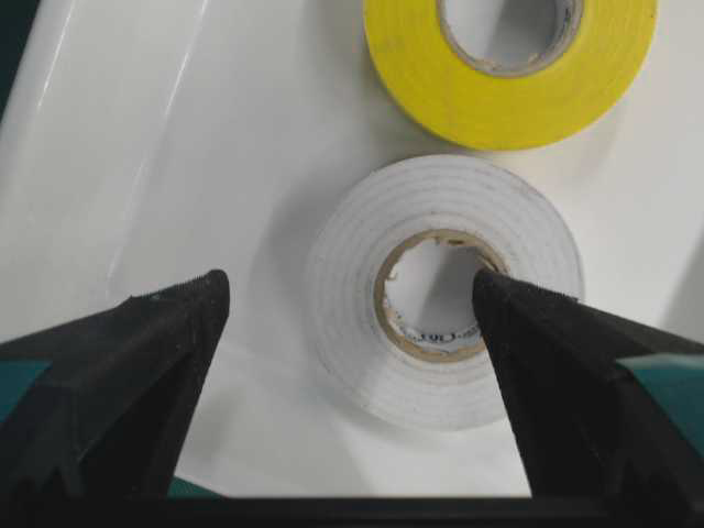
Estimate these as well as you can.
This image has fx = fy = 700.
Distance of point [284, 19] from the lens? Answer in cm.
=> Around 20.7 cm
please estimate depth for point [405, 378]
Answer in cm.
=> Around 20.5 cm
distance from point [405, 378] to point [284, 19]? Answer in cm.
=> Around 11.2 cm
Depth estimate for point [440, 97], please. Answer in cm.
=> Around 18.7 cm
Let me check the distance from point [114, 46] to point [455, 121]. Answer in cm.
=> Around 9.3 cm
How far does point [435, 95] lie from the point of view of this shot? Answer in cm.
=> Around 18.7 cm
Length of the straight line joining point [163, 77] and point [440, 97]? Answer in cm.
=> Around 8.2 cm
